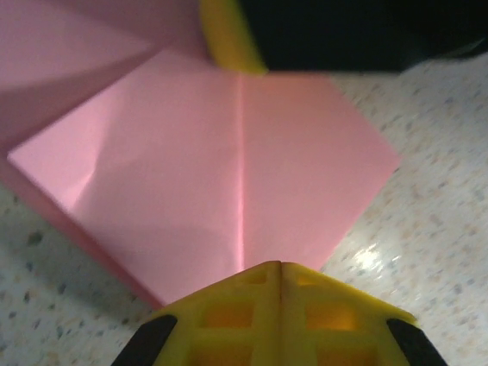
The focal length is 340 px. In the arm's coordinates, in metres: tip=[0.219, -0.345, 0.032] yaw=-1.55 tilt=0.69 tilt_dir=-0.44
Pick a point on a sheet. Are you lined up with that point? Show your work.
Sheet: at (216, 168)
Going straight down, the gripper lands at: (258, 267)
Offset right in the picture ~ -0.015 m
Offset up in the picture ~ 0.032 m
Picture right, in the arm's axes = (cos(yaw), sin(yaw)) = (cos(-1.55), sin(-1.55)) = (0.021, -1.000)
Picture up, in the arm's axes = (-sin(yaw), cos(yaw)) = (1.000, 0.021)
Move = offset right * picture right + offset up * picture up = -0.015 * (0.021, -1.000) + 0.032 * (1.000, 0.021) = (0.032, 0.016) m
Goal = tip + move = (0.219, -0.345) + (0.032, 0.016) = (0.251, -0.329) m
Distance to move = sqrt(0.032**2 + 0.016**2) = 0.036 m
Lined up (within 0.02 m)? 0.036 >= 0.02, so no
